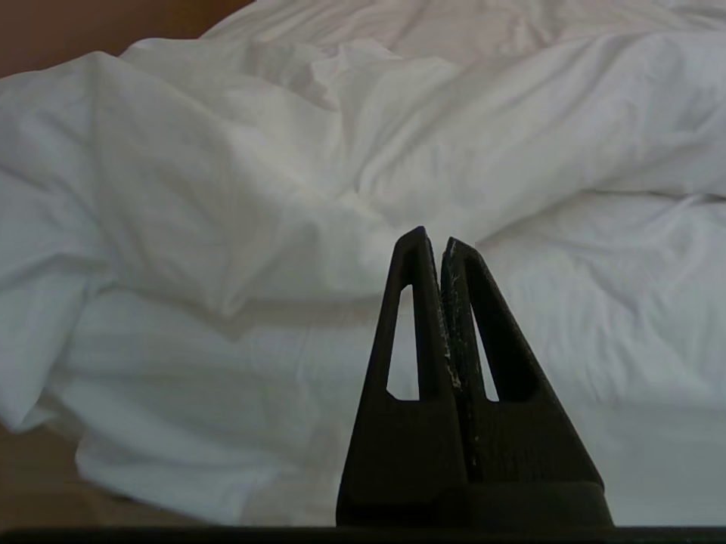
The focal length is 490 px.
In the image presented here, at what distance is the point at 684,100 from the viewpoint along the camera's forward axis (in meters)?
0.48

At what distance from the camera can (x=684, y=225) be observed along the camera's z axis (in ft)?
1.72

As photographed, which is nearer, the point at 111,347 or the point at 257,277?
the point at 257,277

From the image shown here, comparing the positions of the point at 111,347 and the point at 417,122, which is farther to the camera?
the point at 111,347

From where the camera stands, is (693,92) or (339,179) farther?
(693,92)

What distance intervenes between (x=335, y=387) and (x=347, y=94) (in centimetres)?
27.2

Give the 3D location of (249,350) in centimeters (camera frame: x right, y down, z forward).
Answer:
(-10.5, 7.4, 47.2)

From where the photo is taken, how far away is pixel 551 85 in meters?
0.45

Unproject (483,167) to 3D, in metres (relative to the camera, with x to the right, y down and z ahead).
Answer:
(0.097, -0.084, 0.387)

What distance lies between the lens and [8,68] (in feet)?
4.66

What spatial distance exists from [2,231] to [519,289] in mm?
488

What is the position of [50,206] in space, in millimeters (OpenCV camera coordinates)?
(-288, -60, 478)

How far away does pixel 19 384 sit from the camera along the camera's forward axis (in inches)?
18.52

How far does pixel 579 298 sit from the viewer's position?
0.46 metres

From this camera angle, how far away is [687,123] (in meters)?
0.49

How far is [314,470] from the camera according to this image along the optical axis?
559 millimetres

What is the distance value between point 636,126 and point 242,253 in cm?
40.1

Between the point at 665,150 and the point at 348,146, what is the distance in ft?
1.17

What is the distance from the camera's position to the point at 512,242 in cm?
50.9

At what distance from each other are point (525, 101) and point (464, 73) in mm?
79

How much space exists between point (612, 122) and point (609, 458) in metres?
0.33
